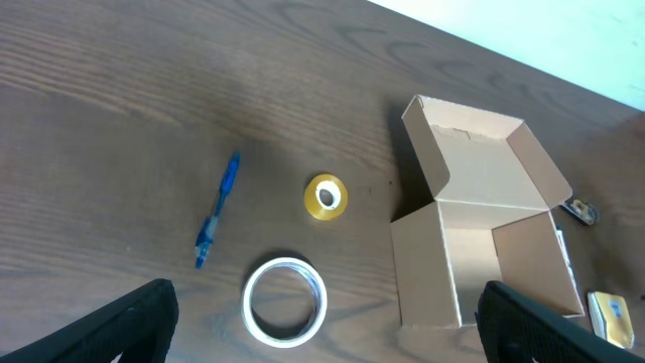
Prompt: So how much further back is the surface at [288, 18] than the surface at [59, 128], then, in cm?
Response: ~17.7 cm

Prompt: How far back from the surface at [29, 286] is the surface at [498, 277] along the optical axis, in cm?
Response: ~19.3 cm

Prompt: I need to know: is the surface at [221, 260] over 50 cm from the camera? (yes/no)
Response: no

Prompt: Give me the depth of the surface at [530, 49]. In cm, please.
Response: ~70.4 cm

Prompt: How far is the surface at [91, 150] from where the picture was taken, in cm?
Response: ~35.0 cm

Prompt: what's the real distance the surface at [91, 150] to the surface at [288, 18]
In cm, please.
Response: ~34.7 cm

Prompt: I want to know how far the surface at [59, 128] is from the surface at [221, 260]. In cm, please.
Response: ~22.3 cm

